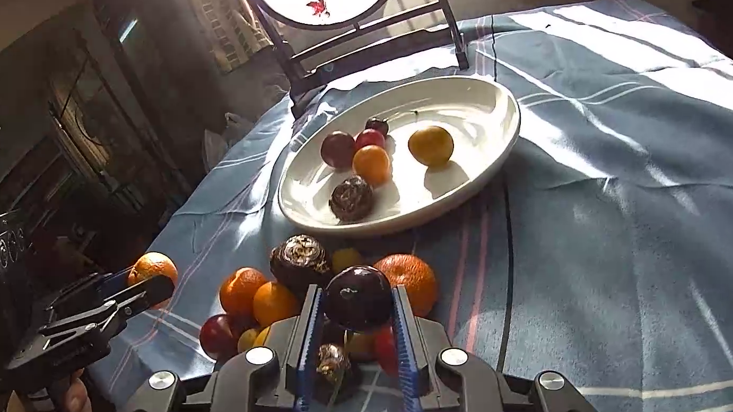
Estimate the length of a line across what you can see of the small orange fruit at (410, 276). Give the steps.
True size: about 3.9 cm
Endpoints: (392, 254), (434, 304)
Size in pixels = sqrt((434 - 392)^2 + (304 - 254)^2) = 65 px
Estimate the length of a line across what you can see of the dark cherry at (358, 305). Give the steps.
True size: about 2.6 cm
Endpoints: (358, 265), (358, 332)
Size in pixels = 332 - 265 = 67 px
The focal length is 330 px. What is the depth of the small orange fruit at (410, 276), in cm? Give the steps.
Distance = focal length * true size / size in pixels = 330 * 3.9 / 65 = 19.8 cm
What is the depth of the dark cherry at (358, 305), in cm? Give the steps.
Distance = focal length * true size / size in pixels = 330 * 2.6 / 67 = 12.8 cm
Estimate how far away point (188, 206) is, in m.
0.52
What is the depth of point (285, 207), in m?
0.31
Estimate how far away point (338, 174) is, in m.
0.37
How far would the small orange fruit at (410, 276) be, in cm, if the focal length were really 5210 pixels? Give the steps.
Distance = focal length * true size / size in pixels = 5210 * 3.9 / 65 = 312.6 cm
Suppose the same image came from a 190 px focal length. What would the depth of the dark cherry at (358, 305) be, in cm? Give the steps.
Distance = focal length * true size / size in pixels = 190 * 2.6 / 67 = 7.4 cm
